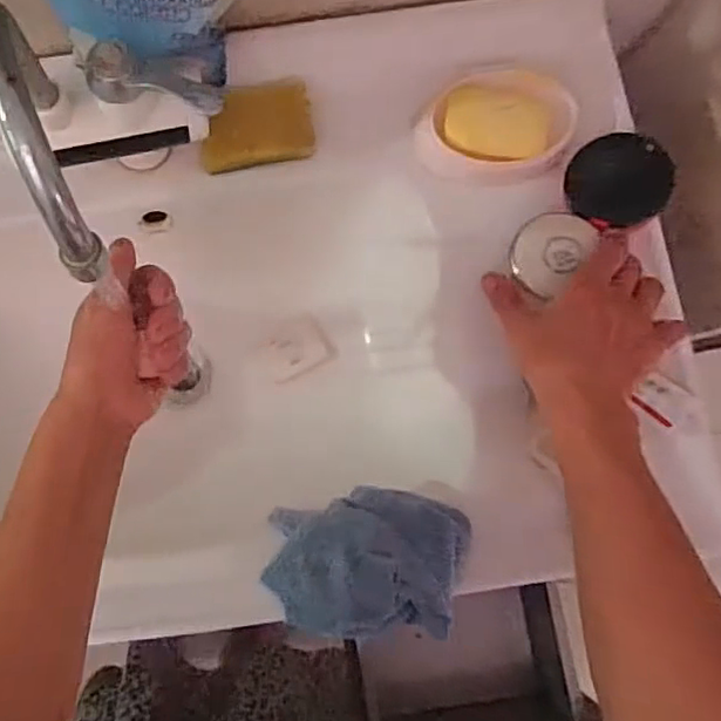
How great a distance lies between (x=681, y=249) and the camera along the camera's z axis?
2.322ft

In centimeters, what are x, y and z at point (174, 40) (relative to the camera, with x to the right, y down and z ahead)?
(-13.1, -22.3, 44.6)

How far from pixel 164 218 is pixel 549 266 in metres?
0.314

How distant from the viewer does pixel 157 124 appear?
1.547 feet

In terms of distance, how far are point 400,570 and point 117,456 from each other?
0.707 feet

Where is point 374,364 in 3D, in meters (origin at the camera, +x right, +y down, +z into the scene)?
(0.006, 0.001, 0.631)

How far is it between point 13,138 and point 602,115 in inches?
19.02

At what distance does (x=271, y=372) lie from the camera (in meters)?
0.669

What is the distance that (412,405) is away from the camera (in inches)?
24.04

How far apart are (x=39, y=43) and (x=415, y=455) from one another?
0.459 metres

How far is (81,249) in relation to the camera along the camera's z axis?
1.082 feet

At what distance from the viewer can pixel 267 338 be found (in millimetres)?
678

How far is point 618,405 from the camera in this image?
47.5 centimetres

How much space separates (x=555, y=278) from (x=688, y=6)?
0.291 metres

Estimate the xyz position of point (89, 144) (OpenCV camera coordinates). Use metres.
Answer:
(-0.198, -0.157, 0.458)

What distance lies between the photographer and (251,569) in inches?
21.74

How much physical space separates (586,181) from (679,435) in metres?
0.205

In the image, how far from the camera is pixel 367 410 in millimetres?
632
